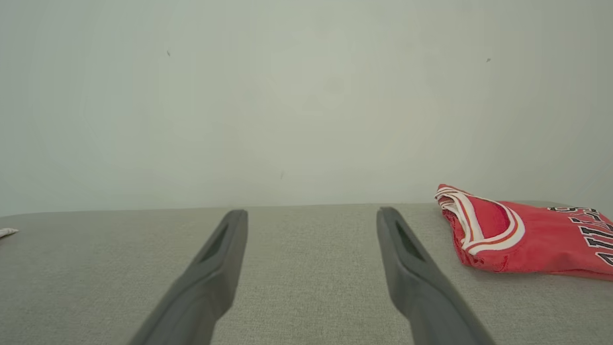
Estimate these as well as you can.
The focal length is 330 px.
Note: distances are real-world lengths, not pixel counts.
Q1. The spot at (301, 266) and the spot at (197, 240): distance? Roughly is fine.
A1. 15 cm

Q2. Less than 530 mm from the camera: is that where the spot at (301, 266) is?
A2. Yes

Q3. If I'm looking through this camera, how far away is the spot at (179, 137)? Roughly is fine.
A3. 68 cm

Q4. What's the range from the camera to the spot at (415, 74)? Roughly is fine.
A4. 58 cm

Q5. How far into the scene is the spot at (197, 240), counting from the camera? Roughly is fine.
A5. 41 cm

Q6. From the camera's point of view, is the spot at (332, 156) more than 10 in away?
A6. Yes

